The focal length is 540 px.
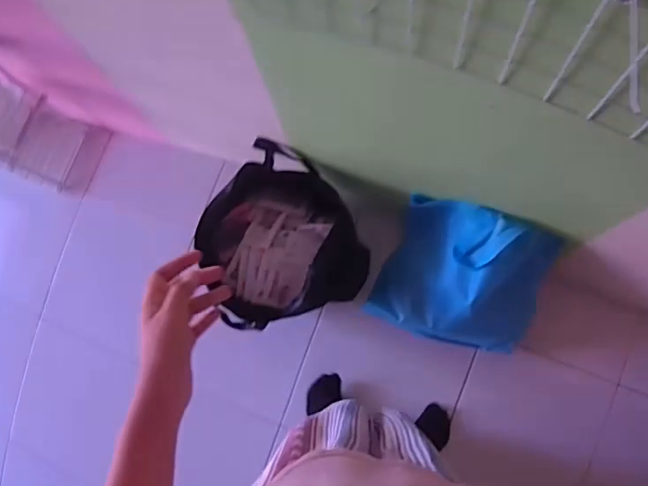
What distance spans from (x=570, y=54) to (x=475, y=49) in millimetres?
116

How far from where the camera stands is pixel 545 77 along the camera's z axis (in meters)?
0.563

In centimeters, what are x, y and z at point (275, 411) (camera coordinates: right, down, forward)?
(-12.2, 41.0, 128.1)

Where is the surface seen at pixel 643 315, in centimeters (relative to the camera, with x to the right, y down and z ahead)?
(77.4, 15.5, 114.7)

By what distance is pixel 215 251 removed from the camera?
130.0cm

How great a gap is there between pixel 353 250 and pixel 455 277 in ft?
0.832

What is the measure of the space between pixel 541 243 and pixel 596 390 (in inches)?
18.78

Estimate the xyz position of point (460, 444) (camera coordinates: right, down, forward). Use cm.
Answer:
(32.9, 48.3, 121.6)

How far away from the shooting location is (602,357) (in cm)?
122.8

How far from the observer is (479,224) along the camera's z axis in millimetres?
1092

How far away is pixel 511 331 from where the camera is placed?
122.5cm

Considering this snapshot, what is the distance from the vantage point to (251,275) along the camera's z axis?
126.0cm

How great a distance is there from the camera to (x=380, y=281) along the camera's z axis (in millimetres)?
1333

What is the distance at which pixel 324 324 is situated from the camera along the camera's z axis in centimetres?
134.3

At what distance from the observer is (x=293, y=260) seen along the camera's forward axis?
125.1cm
